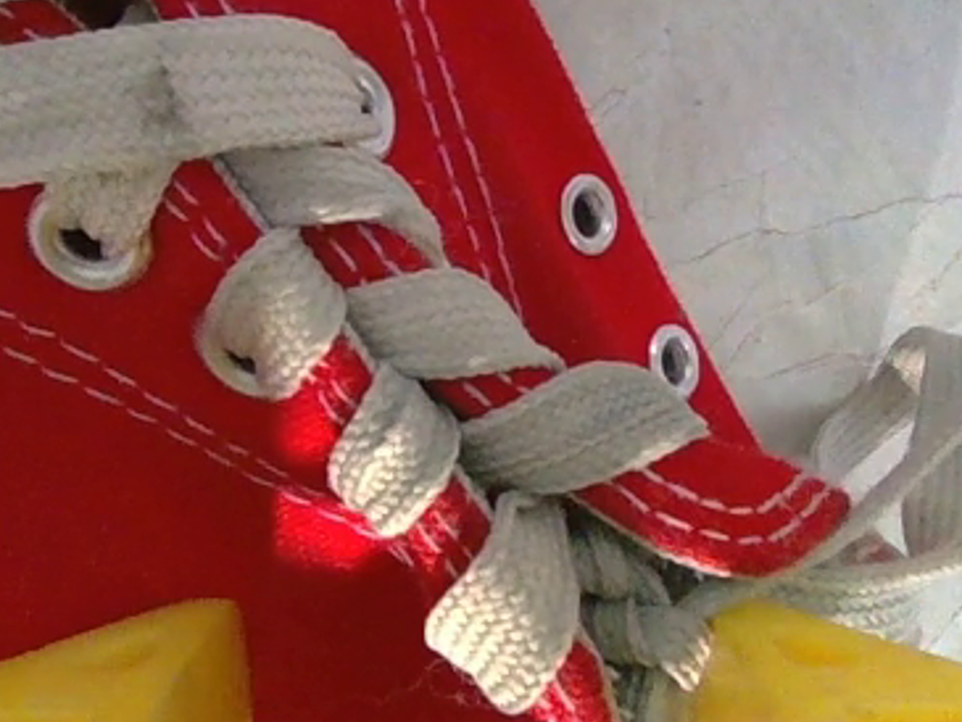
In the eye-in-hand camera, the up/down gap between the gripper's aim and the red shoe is 1.0 inches up.
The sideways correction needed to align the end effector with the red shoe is 0.7 inches left.
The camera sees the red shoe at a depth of 3.4 inches.
